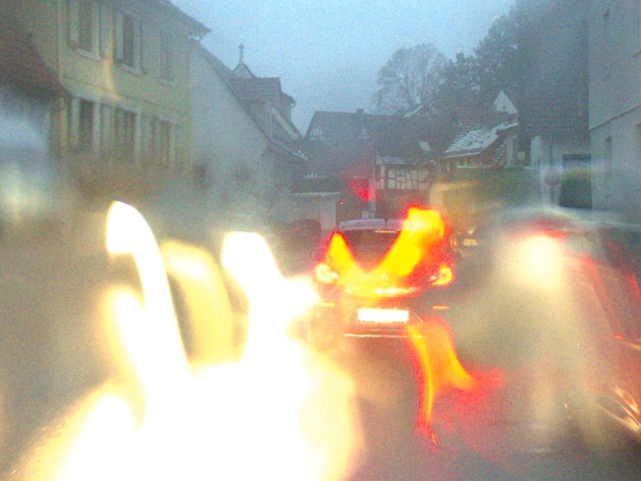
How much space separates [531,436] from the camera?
792cm

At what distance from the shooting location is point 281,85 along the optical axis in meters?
58.5

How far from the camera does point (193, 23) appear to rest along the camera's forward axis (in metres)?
37.5

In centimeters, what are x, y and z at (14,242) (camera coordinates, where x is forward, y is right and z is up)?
(1613, -436, -2)

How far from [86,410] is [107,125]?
23801mm

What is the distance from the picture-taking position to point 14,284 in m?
16.1

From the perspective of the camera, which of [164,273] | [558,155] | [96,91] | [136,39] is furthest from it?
[558,155]

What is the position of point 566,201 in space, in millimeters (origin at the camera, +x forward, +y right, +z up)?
(38093, 8421, 1275)

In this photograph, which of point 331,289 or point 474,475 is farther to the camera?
point 331,289

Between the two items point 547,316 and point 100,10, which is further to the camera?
point 100,10

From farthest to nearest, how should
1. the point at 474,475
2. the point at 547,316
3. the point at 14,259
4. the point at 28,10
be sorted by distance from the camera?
the point at 28,10, the point at 14,259, the point at 547,316, the point at 474,475

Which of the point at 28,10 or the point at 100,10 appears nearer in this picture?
the point at 28,10

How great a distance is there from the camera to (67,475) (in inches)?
270

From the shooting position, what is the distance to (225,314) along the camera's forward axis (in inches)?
521

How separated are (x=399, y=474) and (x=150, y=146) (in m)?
25.0

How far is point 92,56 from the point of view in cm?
3120

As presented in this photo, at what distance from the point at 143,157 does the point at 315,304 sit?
2393 cm

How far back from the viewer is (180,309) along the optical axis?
515 inches

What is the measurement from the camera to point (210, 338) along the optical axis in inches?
518

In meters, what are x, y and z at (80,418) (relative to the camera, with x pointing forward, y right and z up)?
(8.47, -1.79, -1.27)

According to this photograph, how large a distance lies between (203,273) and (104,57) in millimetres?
20069

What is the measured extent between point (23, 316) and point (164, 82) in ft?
68.6

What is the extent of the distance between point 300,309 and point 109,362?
2631mm
